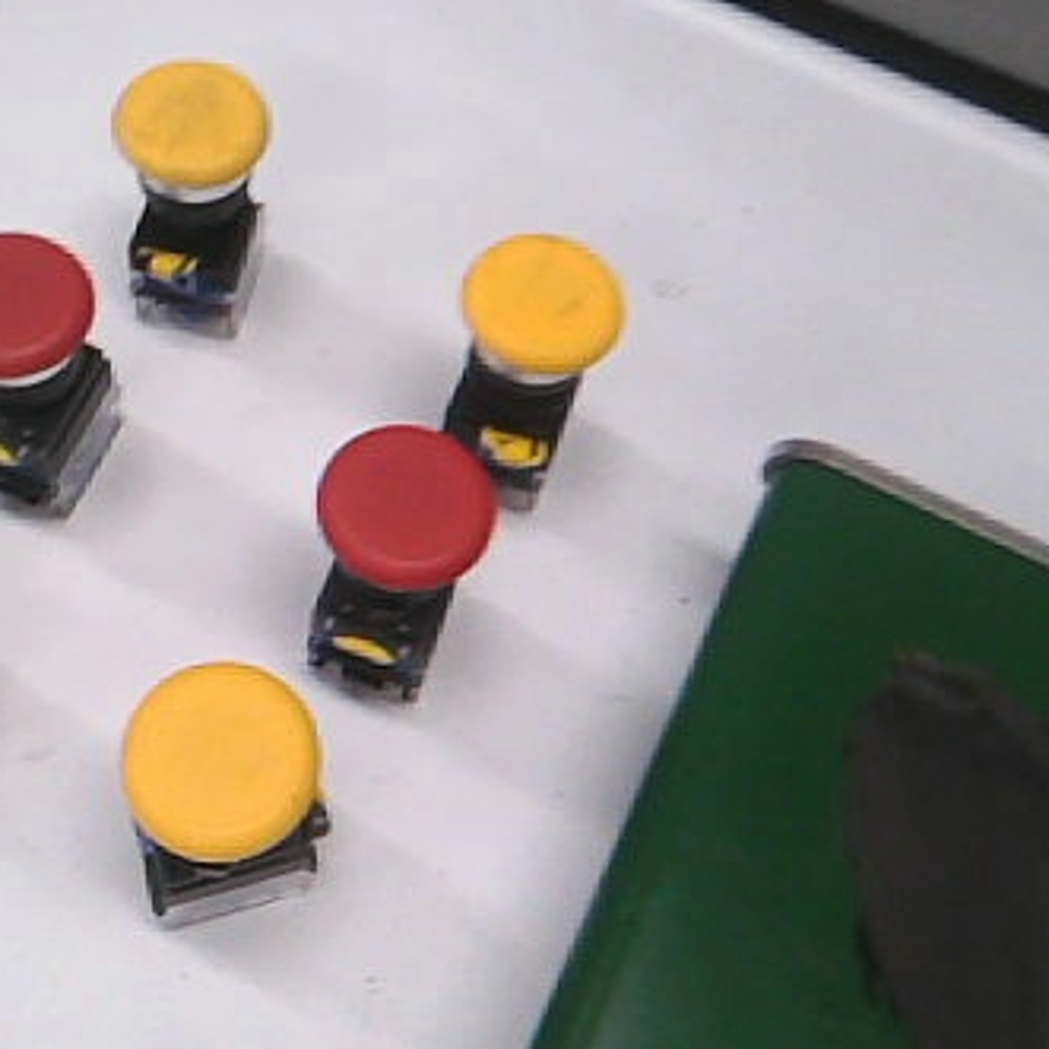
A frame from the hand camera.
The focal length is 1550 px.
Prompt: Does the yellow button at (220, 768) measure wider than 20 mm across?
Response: Yes.

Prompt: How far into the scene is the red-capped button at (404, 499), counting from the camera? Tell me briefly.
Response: Roughly 325 mm.

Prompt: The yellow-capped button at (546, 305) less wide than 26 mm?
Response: No.

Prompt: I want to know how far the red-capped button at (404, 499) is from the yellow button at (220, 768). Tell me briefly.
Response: Roughly 68 mm in a straight line.

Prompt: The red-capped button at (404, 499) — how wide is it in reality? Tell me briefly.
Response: About 37 mm, judging by the image.

